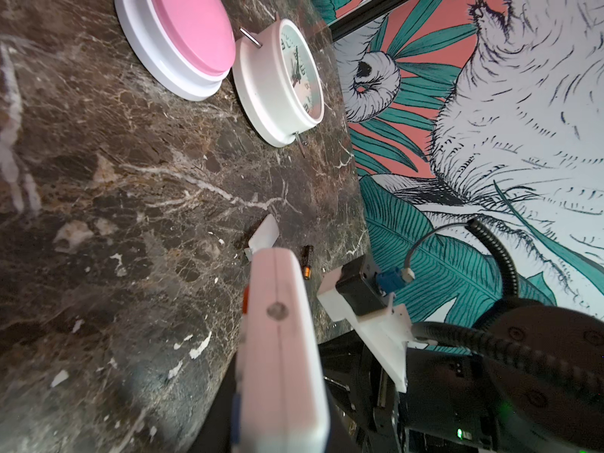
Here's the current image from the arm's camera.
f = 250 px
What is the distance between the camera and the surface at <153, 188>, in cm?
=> 15.1 cm from the camera.
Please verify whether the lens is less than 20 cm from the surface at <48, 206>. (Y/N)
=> Y
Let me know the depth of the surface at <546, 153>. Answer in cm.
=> Somewhere near 57.0 cm.
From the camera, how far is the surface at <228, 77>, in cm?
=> 23.6 cm, roughly.
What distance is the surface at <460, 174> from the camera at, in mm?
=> That's 633 mm.
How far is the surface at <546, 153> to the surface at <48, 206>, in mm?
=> Approximately 771 mm.
